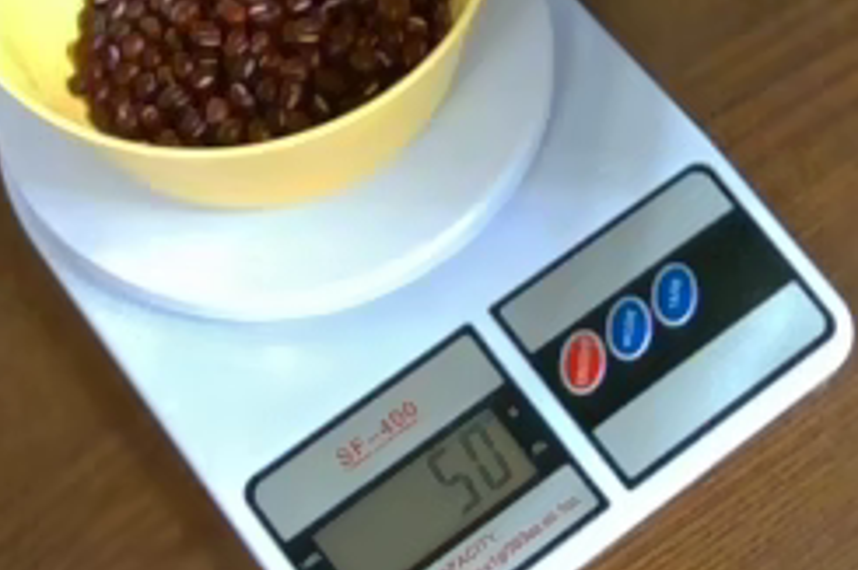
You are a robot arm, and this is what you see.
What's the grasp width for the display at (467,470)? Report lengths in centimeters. 2.1 centimeters
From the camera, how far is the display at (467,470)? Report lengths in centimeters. 27.1 centimeters
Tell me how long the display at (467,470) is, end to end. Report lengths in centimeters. 5.1 centimeters
